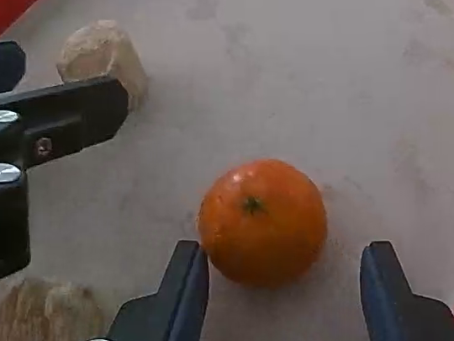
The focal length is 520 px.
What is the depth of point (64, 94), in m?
0.12
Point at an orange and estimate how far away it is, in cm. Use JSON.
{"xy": [262, 221], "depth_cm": 12.2}
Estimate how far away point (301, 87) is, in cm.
17.3
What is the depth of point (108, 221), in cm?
15.5
